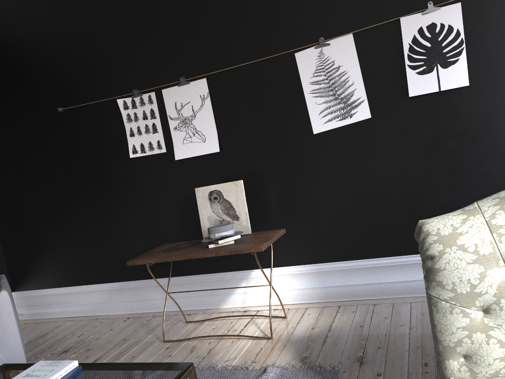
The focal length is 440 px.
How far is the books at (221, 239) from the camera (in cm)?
337.9
